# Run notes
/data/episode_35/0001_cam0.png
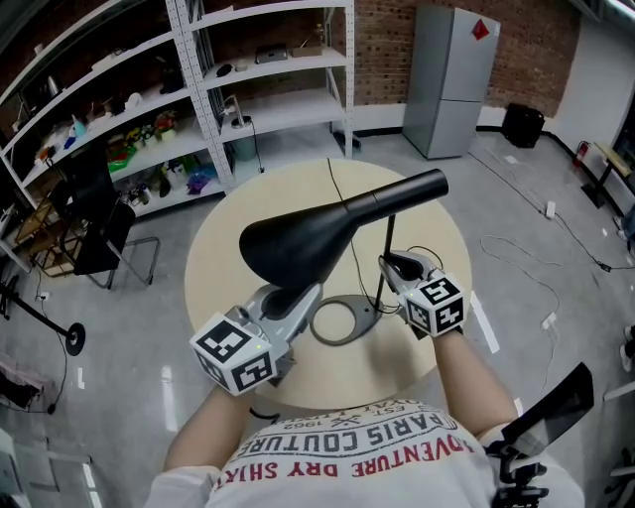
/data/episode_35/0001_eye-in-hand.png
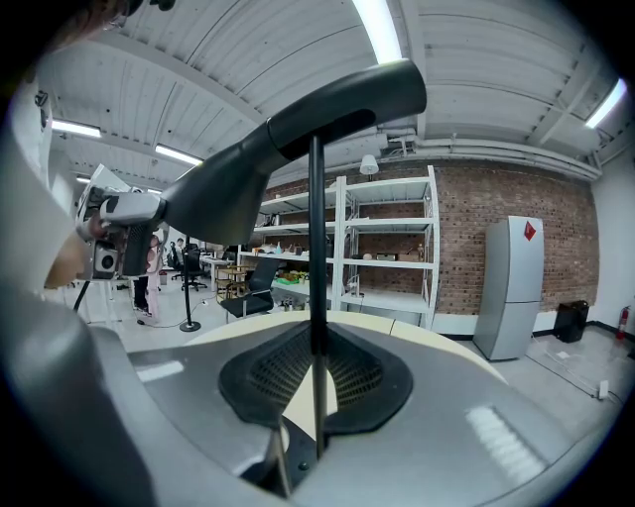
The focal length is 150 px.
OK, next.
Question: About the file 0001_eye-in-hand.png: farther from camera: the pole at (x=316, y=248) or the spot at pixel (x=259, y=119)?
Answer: The spot at pixel (x=259, y=119).

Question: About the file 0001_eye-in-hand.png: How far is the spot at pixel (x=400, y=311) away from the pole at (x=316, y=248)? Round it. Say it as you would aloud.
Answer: Two hundred nine centimetres.

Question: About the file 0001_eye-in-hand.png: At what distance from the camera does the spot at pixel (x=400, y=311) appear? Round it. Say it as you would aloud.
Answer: One hundred seventy-three centimetres.

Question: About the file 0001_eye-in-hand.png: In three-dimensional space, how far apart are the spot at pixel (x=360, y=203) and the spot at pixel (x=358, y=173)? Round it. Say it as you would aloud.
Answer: Fifty-six centimetres.

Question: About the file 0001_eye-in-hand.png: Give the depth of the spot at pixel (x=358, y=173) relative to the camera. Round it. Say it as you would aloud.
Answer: Two hundred seventeen centimetres.

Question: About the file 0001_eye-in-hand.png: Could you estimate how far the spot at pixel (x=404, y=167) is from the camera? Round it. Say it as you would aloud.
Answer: One hundred eighty-two centimetres.

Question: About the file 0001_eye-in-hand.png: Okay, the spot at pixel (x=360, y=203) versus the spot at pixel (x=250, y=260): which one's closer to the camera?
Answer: The spot at pixel (x=360, y=203).

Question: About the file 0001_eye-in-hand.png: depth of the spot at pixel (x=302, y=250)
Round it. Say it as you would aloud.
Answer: Two hundred two centimetres.

